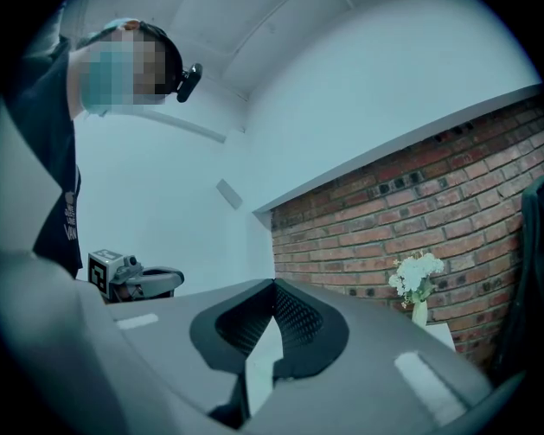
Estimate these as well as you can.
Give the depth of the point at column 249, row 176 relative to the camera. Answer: ~960 millimetres
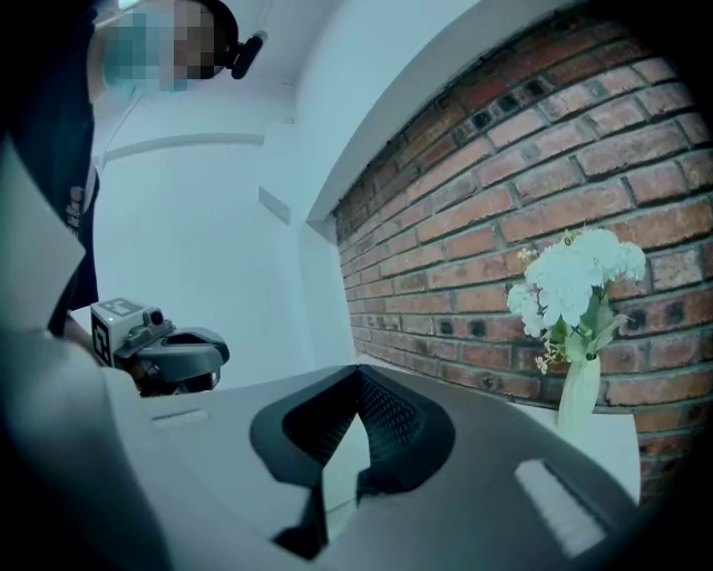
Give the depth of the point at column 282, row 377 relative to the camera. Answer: ~683 millimetres
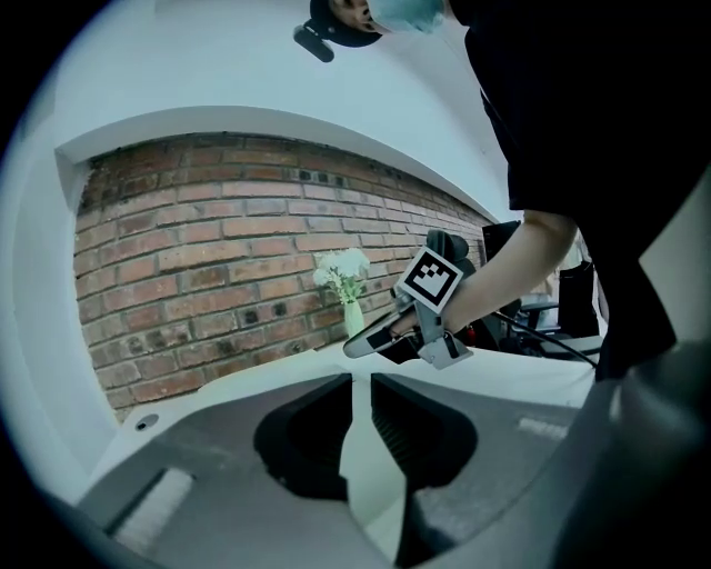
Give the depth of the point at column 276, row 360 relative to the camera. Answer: ~417 millimetres
